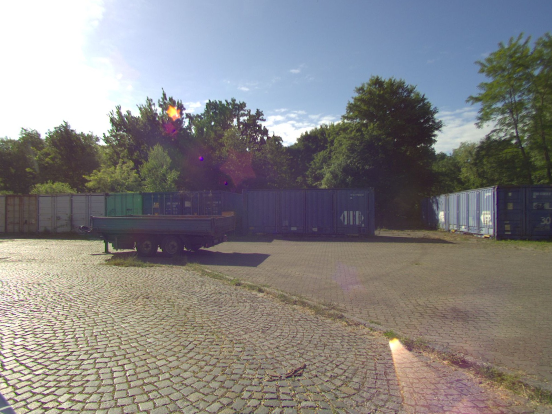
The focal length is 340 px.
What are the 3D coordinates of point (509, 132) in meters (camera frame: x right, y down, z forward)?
(21.05, -6.51, 32.88)

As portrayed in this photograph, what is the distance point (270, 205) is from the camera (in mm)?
19174

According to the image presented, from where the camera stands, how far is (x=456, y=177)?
142 feet

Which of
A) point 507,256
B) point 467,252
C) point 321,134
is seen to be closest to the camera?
point 507,256

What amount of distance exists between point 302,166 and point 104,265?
198ft

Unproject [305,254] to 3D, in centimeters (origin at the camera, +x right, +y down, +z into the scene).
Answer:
(101, 160, 1201)

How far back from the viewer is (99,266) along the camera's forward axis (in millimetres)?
9536

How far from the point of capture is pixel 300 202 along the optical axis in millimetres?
18951

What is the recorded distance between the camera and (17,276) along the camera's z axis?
25.1ft

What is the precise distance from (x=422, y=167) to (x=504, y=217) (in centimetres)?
1478

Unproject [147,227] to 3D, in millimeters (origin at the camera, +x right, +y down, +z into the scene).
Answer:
(-4385, 685, 11479)

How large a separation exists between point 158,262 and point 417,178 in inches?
1131

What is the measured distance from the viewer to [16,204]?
21.0 meters

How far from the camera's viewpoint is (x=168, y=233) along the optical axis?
37.3ft

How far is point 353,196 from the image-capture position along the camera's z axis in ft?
60.9

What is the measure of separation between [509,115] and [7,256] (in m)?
39.7

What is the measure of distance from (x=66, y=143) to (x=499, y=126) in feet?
153

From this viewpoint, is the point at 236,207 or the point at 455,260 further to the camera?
the point at 236,207

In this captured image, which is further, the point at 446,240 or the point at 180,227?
the point at 446,240

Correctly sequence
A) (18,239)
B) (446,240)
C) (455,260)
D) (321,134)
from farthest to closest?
(321,134)
(18,239)
(446,240)
(455,260)

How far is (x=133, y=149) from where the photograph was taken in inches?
1531

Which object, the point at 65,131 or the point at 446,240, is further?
the point at 65,131

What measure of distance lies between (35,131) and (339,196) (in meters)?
49.5
